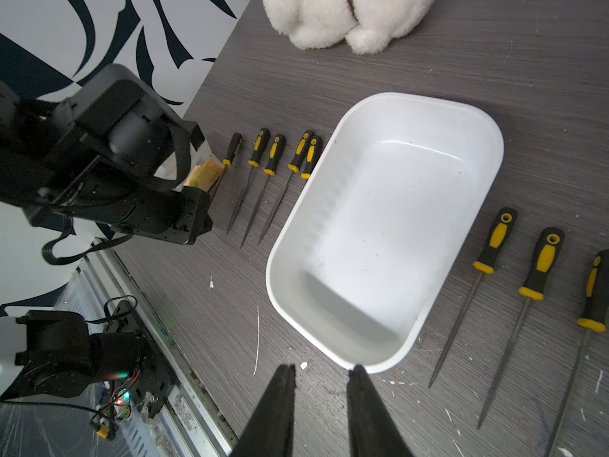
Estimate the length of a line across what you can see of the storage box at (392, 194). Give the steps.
Actual size ≈ 24.5 cm
Endpoints: (317, 348), (440, 99)
Size in the image = √((440 - 317)² + (348 - 99)²) = 278 px
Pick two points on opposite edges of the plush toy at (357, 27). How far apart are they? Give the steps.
Actual size ≈ 20.6 cm
Endpoints: (273, 27), (415, 27)
Size in the image = 415 - 273 = 142 px
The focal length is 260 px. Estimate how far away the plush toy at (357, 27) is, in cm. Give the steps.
Depth = focal length · actual size / size in the image = 260 · 20.6 / 142 = 37.7 cm
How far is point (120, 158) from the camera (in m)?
0.202
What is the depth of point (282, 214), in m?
0.376
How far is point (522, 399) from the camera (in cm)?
21.2
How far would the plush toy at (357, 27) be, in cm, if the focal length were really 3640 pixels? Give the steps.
Depth = focal length · actual size / size in the image = 3640 · 20.6 / 142 = 528.1 cm
